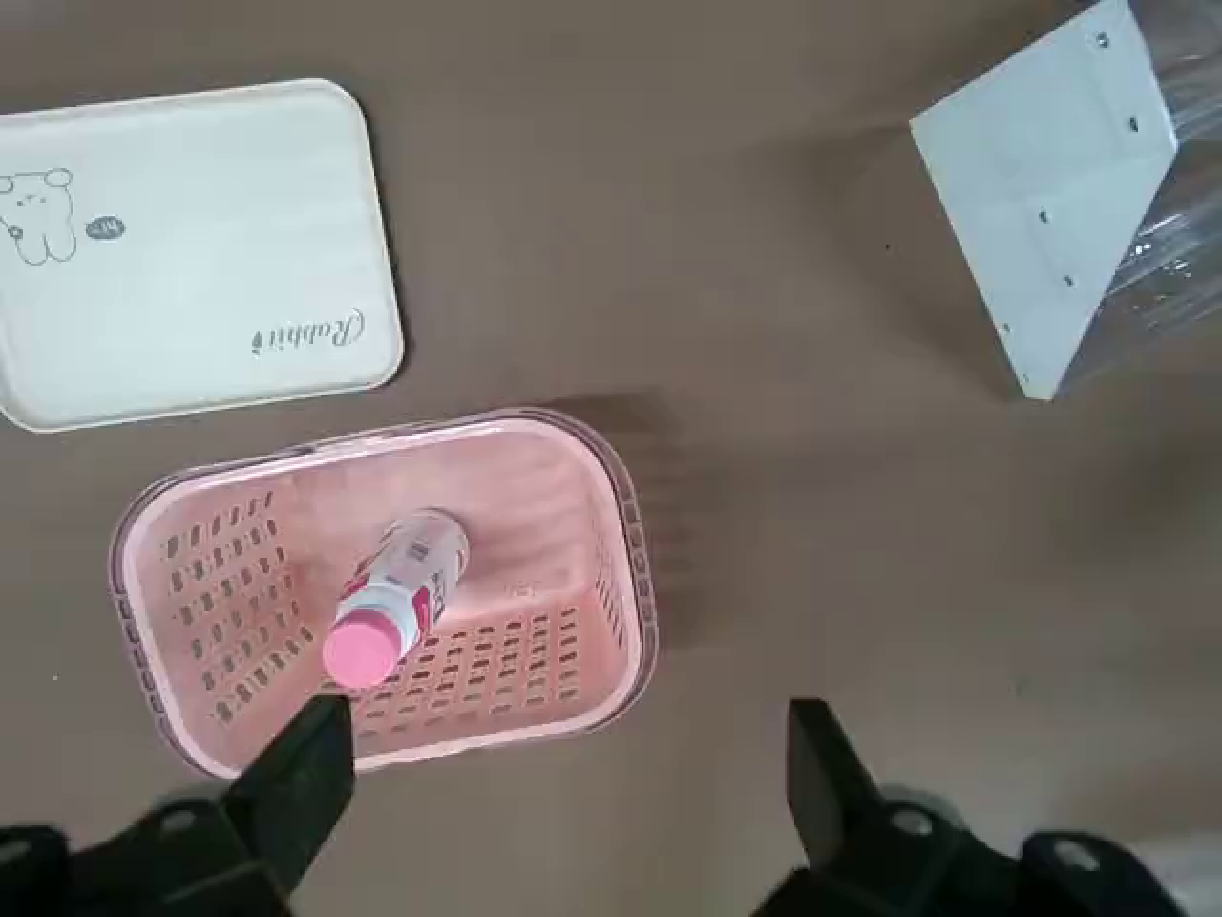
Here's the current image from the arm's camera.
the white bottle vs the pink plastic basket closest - the white bottle
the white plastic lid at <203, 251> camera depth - 541 mm
